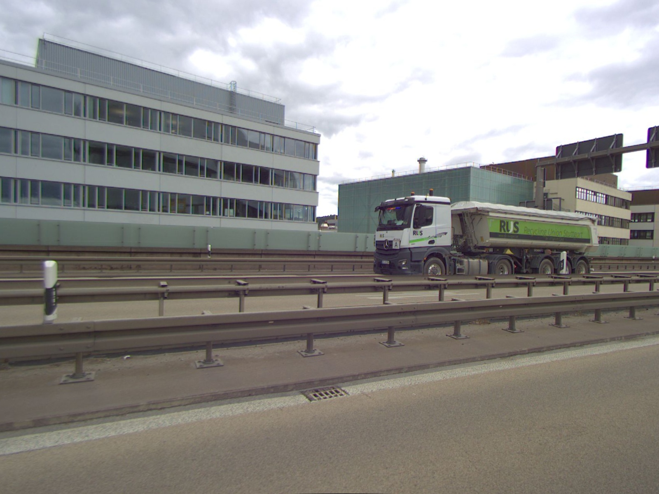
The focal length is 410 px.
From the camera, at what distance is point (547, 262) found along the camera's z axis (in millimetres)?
18336

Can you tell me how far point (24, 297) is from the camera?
5.51 m

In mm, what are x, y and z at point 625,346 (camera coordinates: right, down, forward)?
(4813, 1550, 6407)

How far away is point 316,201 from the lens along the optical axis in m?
50.2

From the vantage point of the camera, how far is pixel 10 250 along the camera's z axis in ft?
54.9

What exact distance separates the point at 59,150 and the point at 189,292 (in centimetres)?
3535

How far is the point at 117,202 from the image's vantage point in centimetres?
4573

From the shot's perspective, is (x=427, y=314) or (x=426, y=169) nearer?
(x=427, y=314)

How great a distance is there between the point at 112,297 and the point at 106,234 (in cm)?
1397

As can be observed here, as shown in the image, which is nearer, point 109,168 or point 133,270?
point 133,270

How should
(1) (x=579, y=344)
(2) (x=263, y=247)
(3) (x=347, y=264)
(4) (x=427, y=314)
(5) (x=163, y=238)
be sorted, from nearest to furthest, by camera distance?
(4) (x=427, y=314)
(1) (x=579, y=344)
(5) (x=163, y=238)
(2) (x=263, y=247)
(3) (x=347, y=264)

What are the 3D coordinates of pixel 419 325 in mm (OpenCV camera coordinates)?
(1571, 1306, 7005)

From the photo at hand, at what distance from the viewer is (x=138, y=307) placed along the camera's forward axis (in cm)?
806

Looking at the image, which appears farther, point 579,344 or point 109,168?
point 109,168

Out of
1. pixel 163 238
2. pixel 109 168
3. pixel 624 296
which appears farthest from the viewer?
pixel 109 168

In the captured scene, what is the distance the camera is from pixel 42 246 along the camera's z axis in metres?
17.1

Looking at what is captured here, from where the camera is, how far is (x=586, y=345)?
6.43m

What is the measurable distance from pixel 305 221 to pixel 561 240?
33.5 metres

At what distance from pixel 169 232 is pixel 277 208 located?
28.2 metres

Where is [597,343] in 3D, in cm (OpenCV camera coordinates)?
(444, 154, 652)

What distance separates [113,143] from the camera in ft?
121

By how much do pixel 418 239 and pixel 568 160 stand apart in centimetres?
1992

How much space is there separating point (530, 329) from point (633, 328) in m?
2.36
